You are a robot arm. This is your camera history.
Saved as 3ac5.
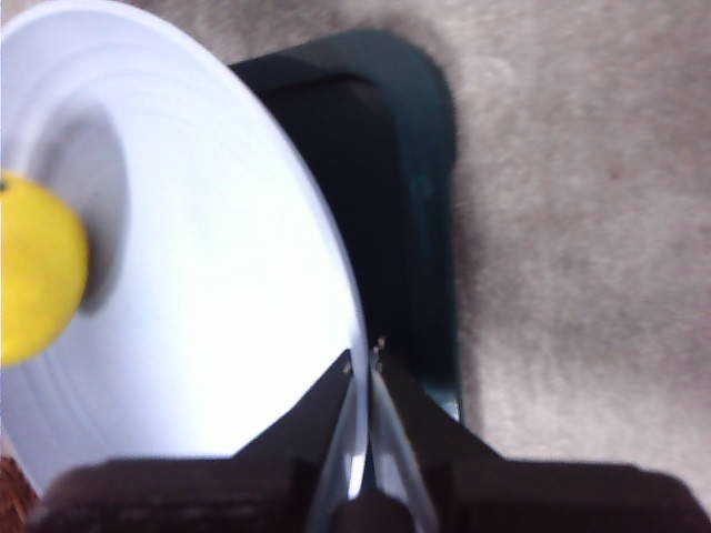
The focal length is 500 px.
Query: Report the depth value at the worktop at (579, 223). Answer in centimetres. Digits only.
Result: 11.8
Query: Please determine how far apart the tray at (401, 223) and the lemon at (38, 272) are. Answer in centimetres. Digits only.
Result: 11.6
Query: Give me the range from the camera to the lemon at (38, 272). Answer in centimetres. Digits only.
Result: 15.8
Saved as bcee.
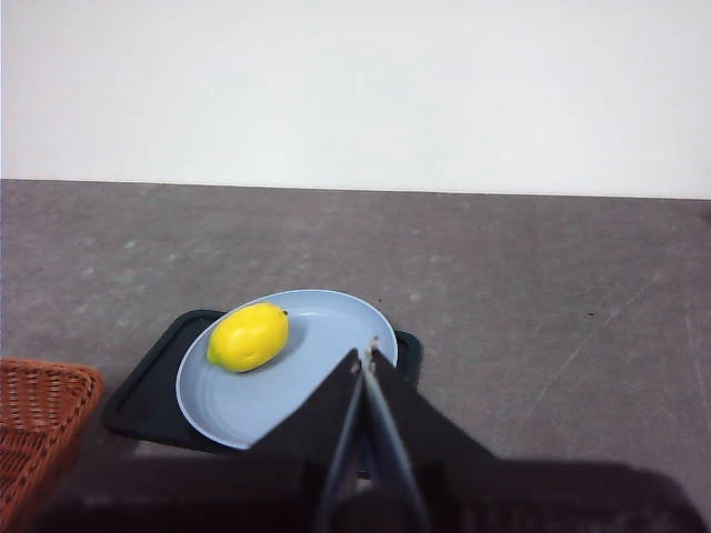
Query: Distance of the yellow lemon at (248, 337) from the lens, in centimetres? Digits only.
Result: 44.9
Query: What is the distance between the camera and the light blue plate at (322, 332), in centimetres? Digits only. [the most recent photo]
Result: 51.0
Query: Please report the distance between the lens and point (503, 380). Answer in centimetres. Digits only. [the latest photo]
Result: 46.2
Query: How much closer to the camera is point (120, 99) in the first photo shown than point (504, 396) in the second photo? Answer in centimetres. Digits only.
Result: 28.9
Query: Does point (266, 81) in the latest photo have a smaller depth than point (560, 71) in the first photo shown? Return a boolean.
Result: False
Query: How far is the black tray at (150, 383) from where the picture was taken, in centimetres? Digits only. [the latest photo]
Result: 47.5
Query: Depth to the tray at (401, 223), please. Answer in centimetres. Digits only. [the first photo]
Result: 13.5
